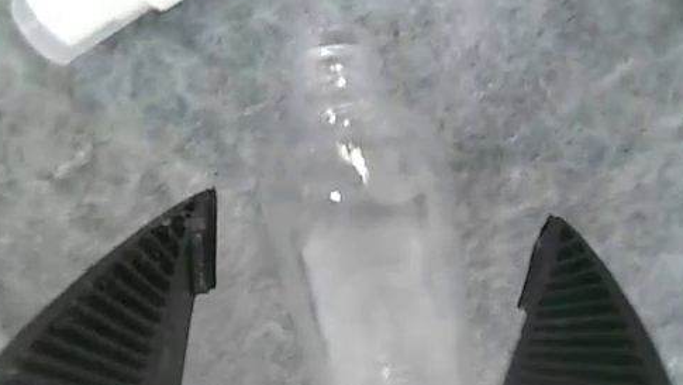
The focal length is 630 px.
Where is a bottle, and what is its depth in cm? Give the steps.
Position in the image: (355, 198)
Edges: (278, 259), (453, 231)
Size in the image = √((453 - 278)² + (259 - 231)²) = 177 px
Real size ≈ 4.9 cm
Distance = focal length × real size / size in the image = 630 × 4.9 / 177 = 17.4 cm
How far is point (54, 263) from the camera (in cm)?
17.0
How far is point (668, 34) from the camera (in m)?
0.158
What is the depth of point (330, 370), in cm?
19.1
